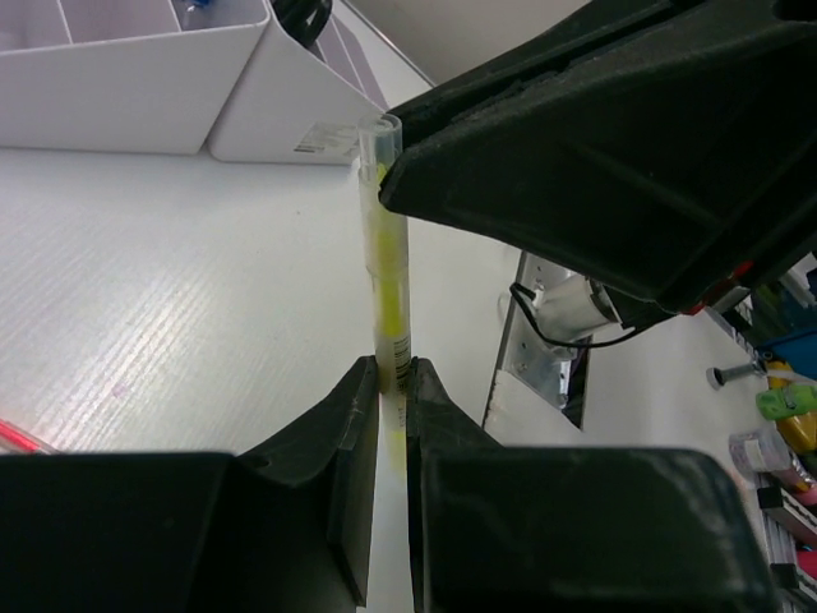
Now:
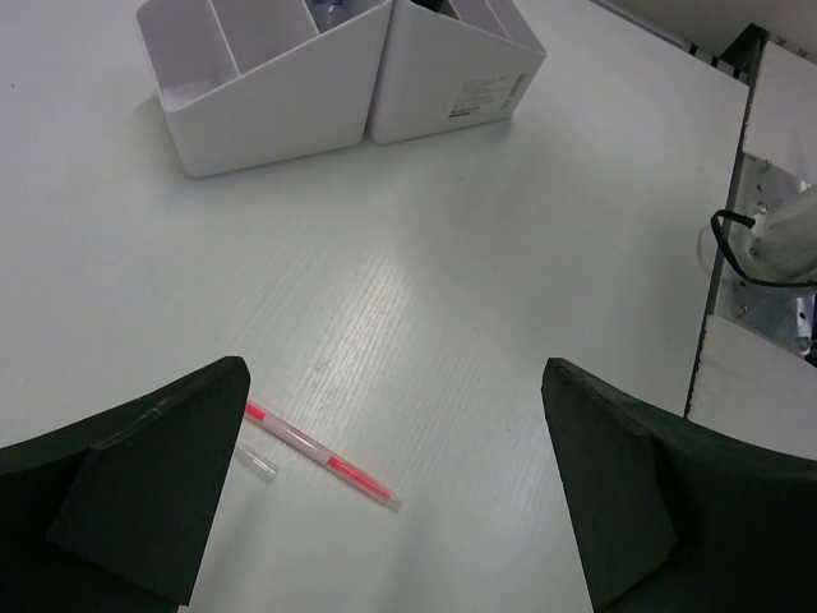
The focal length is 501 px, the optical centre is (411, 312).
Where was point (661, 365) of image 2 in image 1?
hidden
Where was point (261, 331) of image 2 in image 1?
[45, 343]
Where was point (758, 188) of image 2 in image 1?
[538, 268]
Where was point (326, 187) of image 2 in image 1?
[151, 191]
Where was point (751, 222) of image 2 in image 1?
[533, 296]
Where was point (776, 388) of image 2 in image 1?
[542, 436]
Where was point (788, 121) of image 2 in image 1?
hidden
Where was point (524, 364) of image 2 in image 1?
hidden
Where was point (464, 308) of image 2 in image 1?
[288, 341]
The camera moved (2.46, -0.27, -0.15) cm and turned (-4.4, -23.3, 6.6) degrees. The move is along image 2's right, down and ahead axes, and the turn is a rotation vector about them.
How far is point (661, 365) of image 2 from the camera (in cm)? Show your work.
Same point in image 1: hidden, so can't triangulate
Depth by eye ≈ 39.4 cm
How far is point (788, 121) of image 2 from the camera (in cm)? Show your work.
Same point in image 1: hidden, so can't triangulate
Depth by eye ≈ 54.0 cm
